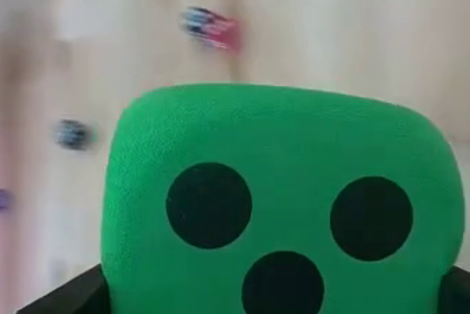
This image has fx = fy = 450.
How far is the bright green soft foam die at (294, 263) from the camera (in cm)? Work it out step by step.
Physical size ≈ 6.9 cm
Edge pixels: (103, 263), (452, 263)
Size in pixels = 452 - 103 = 349 px
Depth = focal length * physical size / size in pixels = 450 * 6.9 / 349 = 8.9 cm
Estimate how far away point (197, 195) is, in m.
0.09
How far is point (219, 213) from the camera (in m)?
0.09
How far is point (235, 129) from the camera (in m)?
0.09
